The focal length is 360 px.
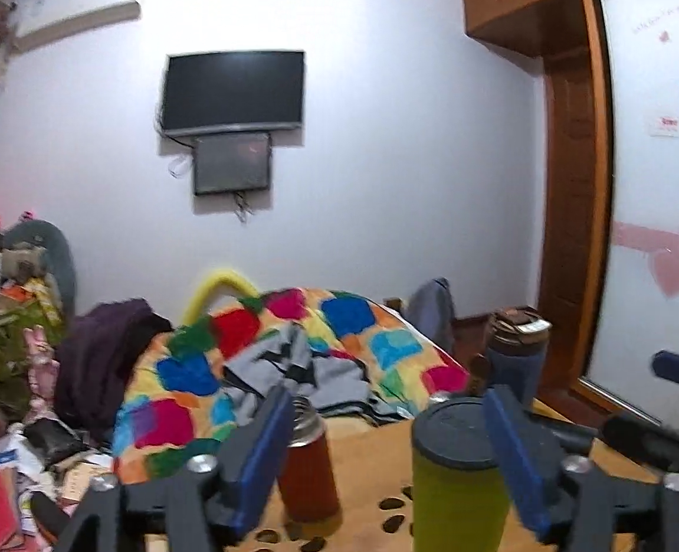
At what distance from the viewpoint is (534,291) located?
2565 millimetres

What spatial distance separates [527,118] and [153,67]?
2.498m

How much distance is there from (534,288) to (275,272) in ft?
6.449

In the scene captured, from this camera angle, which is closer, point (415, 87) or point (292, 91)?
point (292, 91)

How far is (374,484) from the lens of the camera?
358mm

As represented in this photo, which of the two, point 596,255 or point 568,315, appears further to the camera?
point 568,315

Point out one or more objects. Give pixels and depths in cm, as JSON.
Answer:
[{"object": "green cup", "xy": [459, 516], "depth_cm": 15.8}]

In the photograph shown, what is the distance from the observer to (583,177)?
1.988 meters

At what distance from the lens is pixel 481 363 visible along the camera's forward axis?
0.415 m

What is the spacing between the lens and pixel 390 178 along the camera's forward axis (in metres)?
2.056

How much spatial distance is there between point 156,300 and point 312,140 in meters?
1.205

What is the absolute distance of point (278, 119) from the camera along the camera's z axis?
1.751 meters

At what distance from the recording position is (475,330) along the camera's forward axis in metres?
2.404

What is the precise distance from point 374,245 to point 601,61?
1.600m

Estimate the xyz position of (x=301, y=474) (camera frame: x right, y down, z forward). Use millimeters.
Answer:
(-40, 178, 293)

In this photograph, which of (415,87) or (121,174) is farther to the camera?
(415,87)

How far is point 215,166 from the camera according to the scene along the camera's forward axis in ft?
5.607

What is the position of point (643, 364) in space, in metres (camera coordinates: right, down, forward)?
(1.283, 0.362, 1.106)
